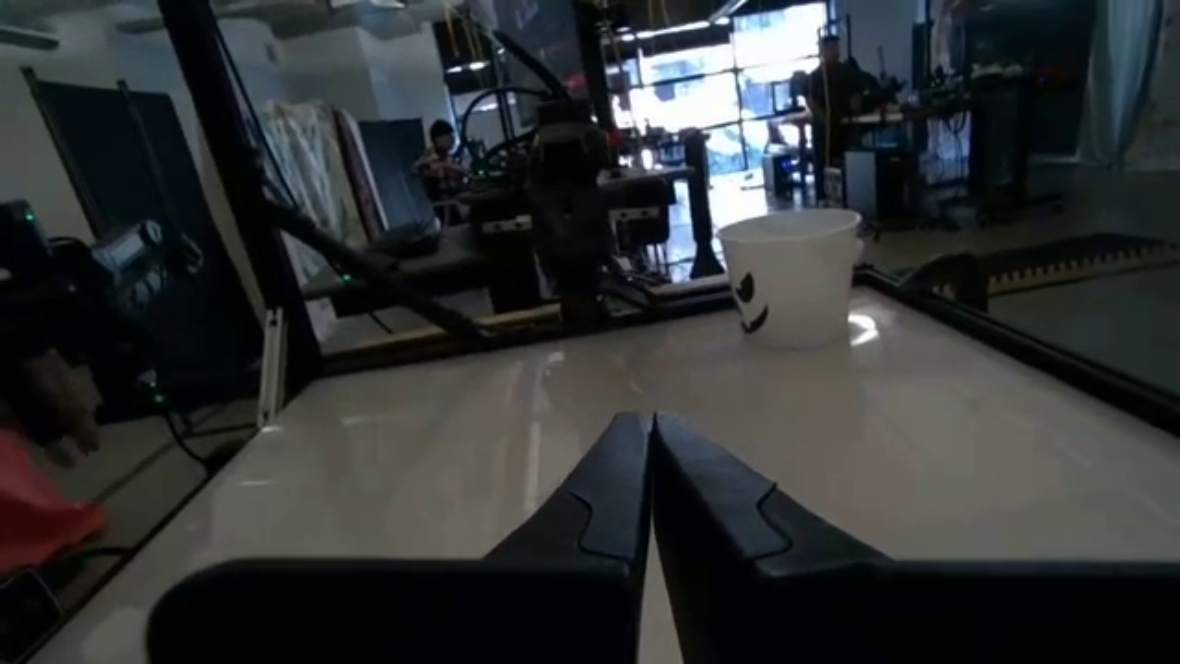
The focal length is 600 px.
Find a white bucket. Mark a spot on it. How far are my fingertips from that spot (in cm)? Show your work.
Where the fingertips would meet: pixel (654, 436), depth ≈ 10.9 cm
White bucket: pixel (793, 249), depth ≈ 56.5 cm
Forward = object depth − fingertip depth = 56.5 − 10.9 = 45.6 cm
Right of the fingertips ≈ 17.5 cm
Down from the fingertips ≈ -9.9 cm
Distance = √(forward² + right² + down²) = √(45.6² + 17.5² + (-9.9)²) = 49.8 cm
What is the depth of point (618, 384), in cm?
59.5
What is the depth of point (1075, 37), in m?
4.169
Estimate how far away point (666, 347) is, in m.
0.668
